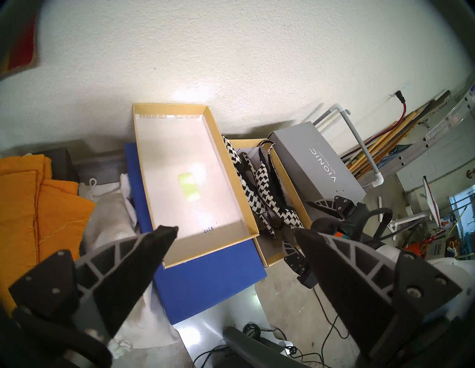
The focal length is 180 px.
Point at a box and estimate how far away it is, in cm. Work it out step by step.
Location: (192, 184)
Endpoints: (144, 187), (232, 163)
Span in the image = √((232 - 144)² + (187 - 163)²) = 91 px
Physical span ≈ 15.6 cm
Depth = focal length · physical span / span in the image = 180 · 15.6 / 91 = 30.9 cm
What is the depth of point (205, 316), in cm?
96.3
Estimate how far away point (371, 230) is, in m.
2.204
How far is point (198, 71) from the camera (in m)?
0.295
